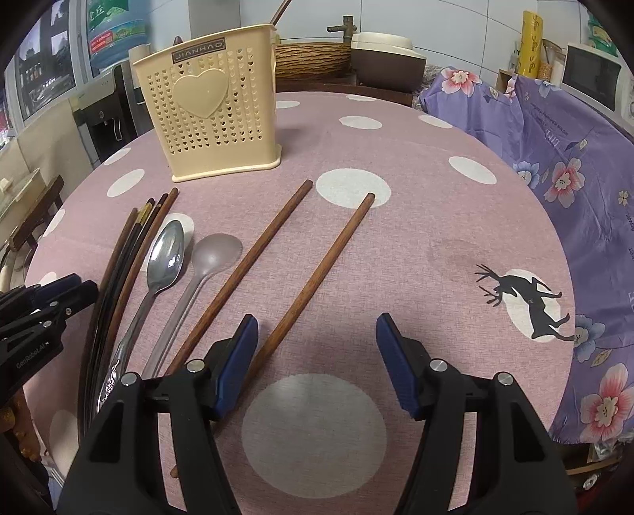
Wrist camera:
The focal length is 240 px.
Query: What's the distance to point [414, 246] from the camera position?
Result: Roughly 17.2 cm.
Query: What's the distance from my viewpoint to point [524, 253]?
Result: Roughly 16.5 cm.
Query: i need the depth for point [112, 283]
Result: Roughly 14.7 cm.
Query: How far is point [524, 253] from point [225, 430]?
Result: Roughly 26.4 cm.
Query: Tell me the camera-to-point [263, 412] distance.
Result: Roughly 10.1 cm.
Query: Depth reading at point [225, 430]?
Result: Roughly 9.3 cm.
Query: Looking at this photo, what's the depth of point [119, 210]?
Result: Roughly 21.7 cm.
